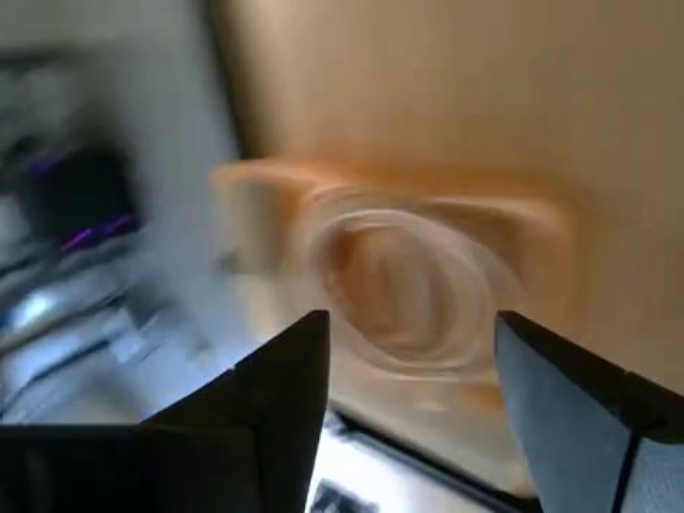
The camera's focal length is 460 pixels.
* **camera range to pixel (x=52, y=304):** 3.03 metres.
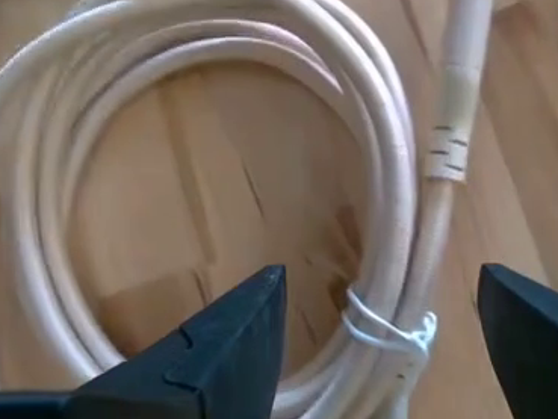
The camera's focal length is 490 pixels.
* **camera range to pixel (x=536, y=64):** 0.12 metres.
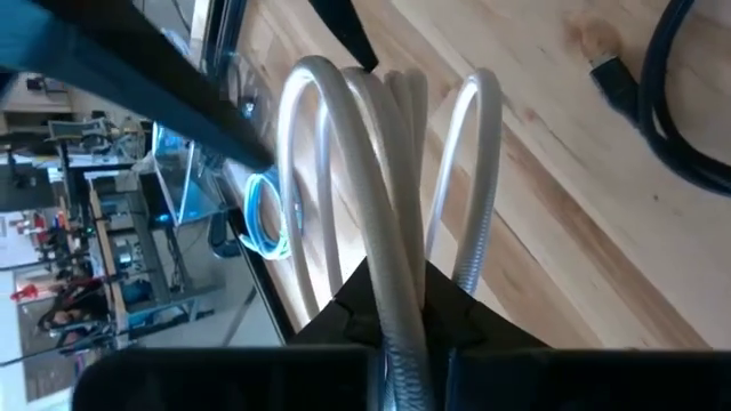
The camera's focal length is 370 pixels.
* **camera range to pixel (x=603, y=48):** 0.19 metres.
